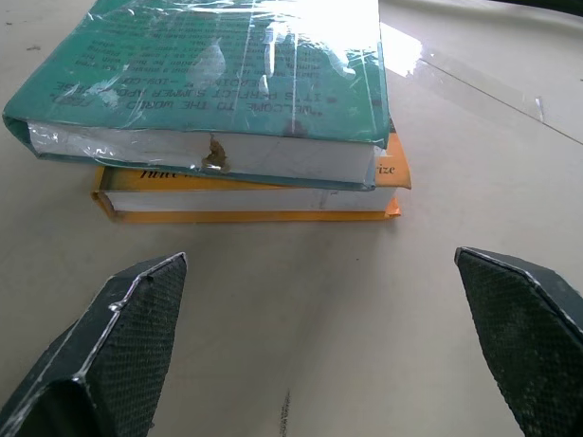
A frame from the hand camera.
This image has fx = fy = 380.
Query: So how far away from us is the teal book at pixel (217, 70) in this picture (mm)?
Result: The depth is 160 millimetres.
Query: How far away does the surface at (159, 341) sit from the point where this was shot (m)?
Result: 0.080 metres or so.
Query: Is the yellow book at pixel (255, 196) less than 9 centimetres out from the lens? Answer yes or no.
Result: No.
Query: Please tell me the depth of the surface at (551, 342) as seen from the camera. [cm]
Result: The depth is 6.6 centimetres.
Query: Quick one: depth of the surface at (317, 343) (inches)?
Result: Approximately 5.9 inches.
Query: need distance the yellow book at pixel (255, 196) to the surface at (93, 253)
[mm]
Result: They're about 78 millimetres apart.
